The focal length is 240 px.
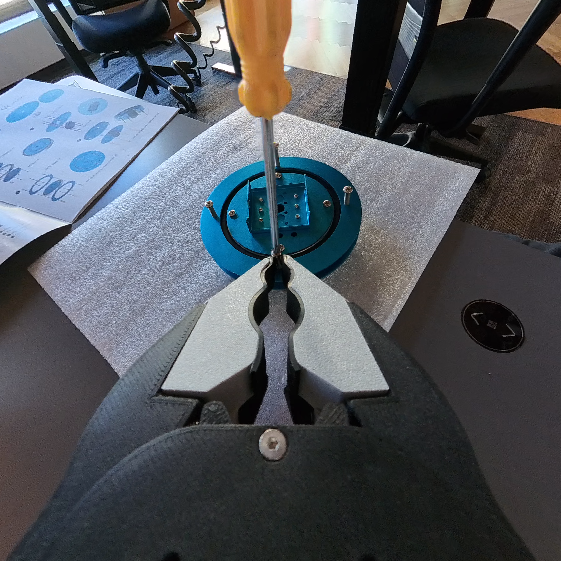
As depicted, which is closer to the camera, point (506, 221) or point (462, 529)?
point (462, 529)

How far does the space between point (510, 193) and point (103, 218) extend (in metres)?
1.52

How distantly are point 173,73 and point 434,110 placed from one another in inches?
71.61

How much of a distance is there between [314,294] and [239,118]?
0.939 feet

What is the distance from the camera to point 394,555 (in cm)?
3.7

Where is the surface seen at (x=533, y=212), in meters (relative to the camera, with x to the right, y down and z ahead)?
(1.095, -0.295, 1.017)

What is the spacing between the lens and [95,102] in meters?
0.34

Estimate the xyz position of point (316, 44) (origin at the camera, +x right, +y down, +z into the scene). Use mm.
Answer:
(297, -1975, 1970)

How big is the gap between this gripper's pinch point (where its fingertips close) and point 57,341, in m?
0.18

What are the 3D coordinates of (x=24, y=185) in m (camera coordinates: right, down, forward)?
(-0.287, -0.107, 0.264)

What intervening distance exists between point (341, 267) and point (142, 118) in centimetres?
33.5

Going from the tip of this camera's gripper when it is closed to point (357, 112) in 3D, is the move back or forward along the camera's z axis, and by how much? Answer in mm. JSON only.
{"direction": "forward", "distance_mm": 388}

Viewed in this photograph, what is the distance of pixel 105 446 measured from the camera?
2.11 inches

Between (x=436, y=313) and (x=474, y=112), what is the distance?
0.83 m

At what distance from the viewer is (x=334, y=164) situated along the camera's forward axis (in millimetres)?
235

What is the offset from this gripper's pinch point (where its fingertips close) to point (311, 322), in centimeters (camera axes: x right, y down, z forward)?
(1.2, 3.0, -6.6)

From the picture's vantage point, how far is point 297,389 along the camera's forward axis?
0.254ft

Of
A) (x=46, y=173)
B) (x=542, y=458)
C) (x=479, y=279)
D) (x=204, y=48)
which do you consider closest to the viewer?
(x=542, y=458)

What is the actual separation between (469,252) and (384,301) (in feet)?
0.26

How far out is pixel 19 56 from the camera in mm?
1951

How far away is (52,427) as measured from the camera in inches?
5.85

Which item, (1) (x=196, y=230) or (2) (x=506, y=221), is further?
(2) (x=506, y=221)

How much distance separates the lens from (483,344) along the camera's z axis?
5.80 inches

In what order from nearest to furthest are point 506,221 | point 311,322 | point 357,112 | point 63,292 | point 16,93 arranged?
1. point 311,322
2. point 63,292
3. point 16,93
4. point 357,112
5. point 506,221

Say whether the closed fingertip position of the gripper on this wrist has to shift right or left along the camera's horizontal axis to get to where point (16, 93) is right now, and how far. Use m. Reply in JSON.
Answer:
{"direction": "left", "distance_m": 0.397}

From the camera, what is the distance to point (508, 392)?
0.13m

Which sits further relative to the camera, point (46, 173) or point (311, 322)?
point (46, 173)
